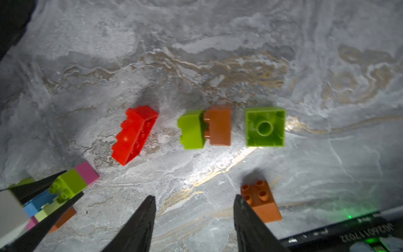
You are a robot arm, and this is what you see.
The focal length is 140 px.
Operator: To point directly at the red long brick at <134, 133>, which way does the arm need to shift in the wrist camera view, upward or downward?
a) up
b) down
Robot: a)
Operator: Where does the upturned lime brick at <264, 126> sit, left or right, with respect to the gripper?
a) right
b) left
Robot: a)
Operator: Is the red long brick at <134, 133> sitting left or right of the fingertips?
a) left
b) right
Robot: a)
